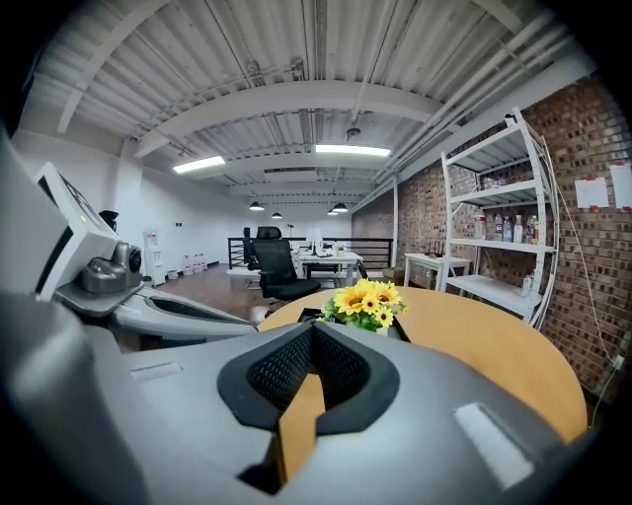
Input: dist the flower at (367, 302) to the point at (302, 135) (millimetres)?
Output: 3189 millimetres
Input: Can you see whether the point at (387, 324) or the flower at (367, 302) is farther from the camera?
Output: the flower at (367, 302)
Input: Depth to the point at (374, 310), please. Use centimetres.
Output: 25.9 centimetres
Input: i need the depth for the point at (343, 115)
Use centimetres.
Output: 188.6 centimetres
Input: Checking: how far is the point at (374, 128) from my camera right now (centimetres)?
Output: 210.1 centimetres
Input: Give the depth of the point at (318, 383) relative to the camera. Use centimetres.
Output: 23.9 centimetres
